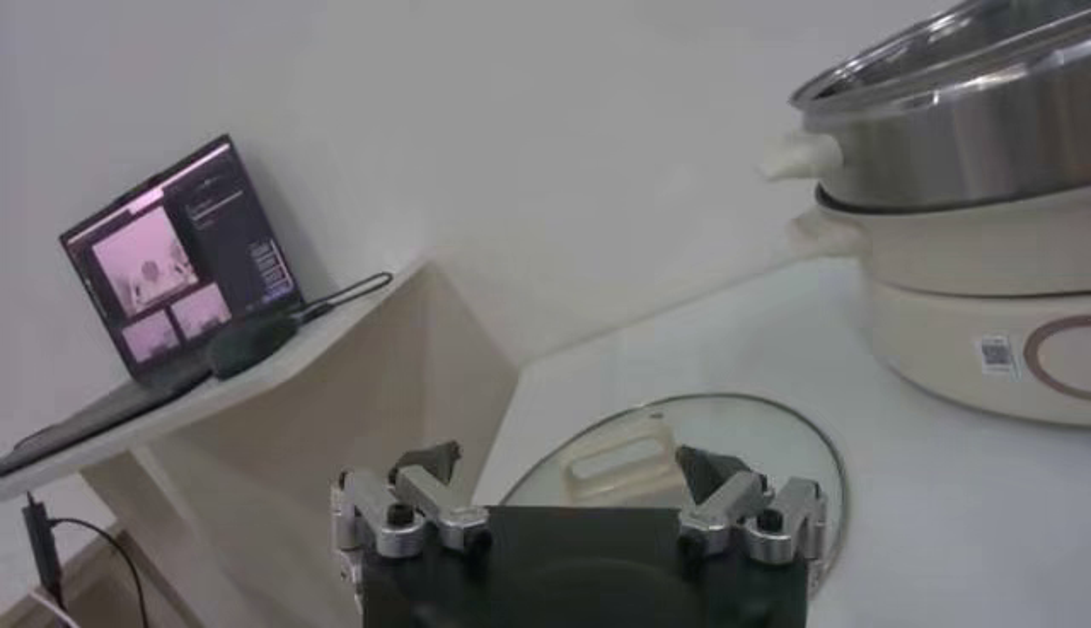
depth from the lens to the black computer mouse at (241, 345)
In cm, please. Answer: 54.3 centimeters
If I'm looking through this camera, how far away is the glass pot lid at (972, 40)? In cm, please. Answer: 42.4 centimeters
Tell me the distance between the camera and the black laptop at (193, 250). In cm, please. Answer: 81.2 centimeters
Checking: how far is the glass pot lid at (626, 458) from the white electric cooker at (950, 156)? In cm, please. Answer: 28.1 centimeters
